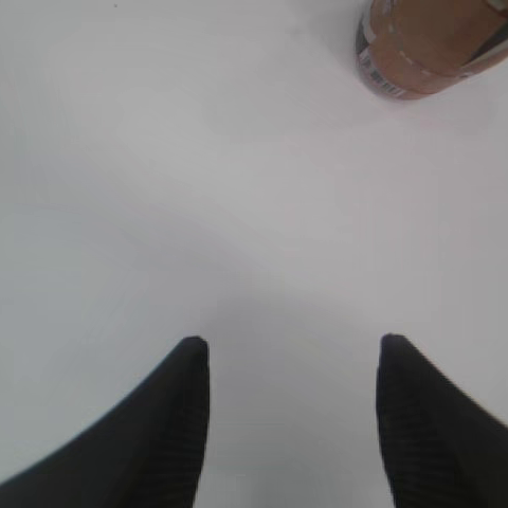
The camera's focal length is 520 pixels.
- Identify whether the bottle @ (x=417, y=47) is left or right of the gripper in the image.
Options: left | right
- right
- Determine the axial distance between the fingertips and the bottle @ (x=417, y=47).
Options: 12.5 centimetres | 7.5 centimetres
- 12.5 centimetres
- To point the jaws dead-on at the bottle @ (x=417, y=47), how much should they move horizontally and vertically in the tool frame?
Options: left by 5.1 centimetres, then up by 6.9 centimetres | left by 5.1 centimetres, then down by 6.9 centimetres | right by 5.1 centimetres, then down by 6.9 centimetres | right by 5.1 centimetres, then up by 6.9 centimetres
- right by 5.1 centimetres, then up by 6.9 centimetres
